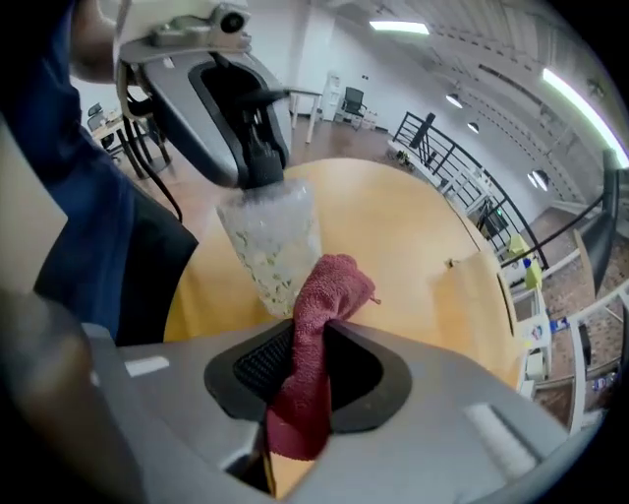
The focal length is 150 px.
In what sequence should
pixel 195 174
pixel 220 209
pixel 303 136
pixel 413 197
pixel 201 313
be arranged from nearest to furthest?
pixel 220 209
pixel 201 313
pixel 413 197
pixel 195 174
pixel 303 136

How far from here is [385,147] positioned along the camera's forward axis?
110.79 inches

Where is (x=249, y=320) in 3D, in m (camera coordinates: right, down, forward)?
(-0.074, 0.086, 0.155)

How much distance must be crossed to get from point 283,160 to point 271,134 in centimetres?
1.9

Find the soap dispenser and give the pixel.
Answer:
(271, 240)

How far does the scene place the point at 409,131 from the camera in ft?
9.014

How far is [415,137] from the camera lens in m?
2.691

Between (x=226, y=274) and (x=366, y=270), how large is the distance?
0.202 m

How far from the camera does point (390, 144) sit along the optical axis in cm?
283.4

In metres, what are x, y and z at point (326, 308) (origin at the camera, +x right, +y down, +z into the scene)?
(0.011, 0.045, 0.102)

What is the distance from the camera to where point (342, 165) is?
38.1 centimetres

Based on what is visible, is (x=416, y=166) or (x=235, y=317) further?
(x=416, y=166)

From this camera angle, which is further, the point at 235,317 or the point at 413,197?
the point at 413,197

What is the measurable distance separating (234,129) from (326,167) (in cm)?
33.0

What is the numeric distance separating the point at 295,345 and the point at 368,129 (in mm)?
4938

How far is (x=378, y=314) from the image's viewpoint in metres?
0.190

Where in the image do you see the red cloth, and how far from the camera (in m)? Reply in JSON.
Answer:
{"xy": [313, 335], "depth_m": 0.090}

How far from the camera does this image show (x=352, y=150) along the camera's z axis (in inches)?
88.48

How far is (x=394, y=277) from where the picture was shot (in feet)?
0.743
